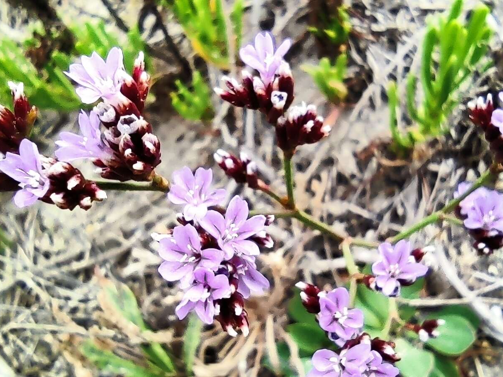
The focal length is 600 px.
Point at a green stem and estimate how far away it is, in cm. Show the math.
Pixel: (443, 210)
Edge pixels: (392, 243), (495, 173)
Apparent size = sqrt((495 - 392)^2 + (243 - 173)^2) = 125 px
Physical size: about 2.4 cm
Distance from the camera = focal length * physical size / apparent size = 600 * 2.4 / 125 = 11.5 cm
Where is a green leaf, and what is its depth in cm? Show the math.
Pixel: (191, 341)
Edge pixels: (188, 374), (195, 315)
Apparent size = sqrt((195 - 188)^2 + (374 - 315)^2) = 59 px
Physical size: about 1.4 cm
Distance from the camera = focal length * physical size / apparent size = 600 * 1.4 / 59 = 14.2 cm
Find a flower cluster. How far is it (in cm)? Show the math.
Pixel: (212, 251)
Edge pixels: (196, 170), (230, 334)
Apparent size = sqrt((230 - 196)^2 + (334 - 170)^2) = 167 px
Physical size: about 2.6 cm
Distance from the camera = focal length * physical size / apparent size = 600 * 2.6 / 167 = 9.3 cm
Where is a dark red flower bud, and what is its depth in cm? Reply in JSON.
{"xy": [9, 122], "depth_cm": 9.6}
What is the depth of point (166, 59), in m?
0.17
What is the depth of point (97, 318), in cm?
15.3
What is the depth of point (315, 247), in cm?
14.8
